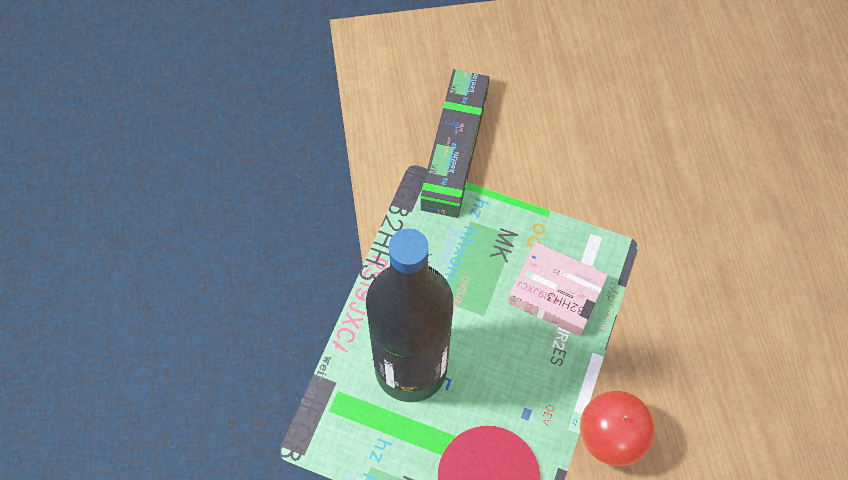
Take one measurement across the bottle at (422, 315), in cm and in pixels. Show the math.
Actual span ≈ 7.2 cm
Edge pixels: (367, 315), (452, 315)
Span in pixels = 452 − 367 = 85 px
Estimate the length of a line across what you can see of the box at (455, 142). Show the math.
Actual span ≈ 4.5 cm
Edge pixels: (435, 138), (474, 147)
Span in pixels = √((474 − 435)² + (147 − 138)²) = 40 px
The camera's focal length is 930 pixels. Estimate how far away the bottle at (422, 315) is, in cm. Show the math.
Depth = focal length × actual span ÷ span in pixels = 930 × 7.2 ÷ 85 = 78.8 cm
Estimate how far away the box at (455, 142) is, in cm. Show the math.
Depth = focal length × actual span ÷ span in pixels = 930 × 4.5 ÷ 40 = 104.6 cm
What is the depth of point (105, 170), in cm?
180.1
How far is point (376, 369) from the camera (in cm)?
91.9
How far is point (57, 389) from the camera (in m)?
1.616
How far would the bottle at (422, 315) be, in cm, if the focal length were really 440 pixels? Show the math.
Depth = focal length × actual span ÷ span in pixels = 440 × 7.2 ÷ 85 = 37.3 cm
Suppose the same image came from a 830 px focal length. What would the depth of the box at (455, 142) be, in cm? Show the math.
Depth = focal length × actual span ÷ span in pixels = 830 × 4.5 ÷ 40 = 93.4 cm
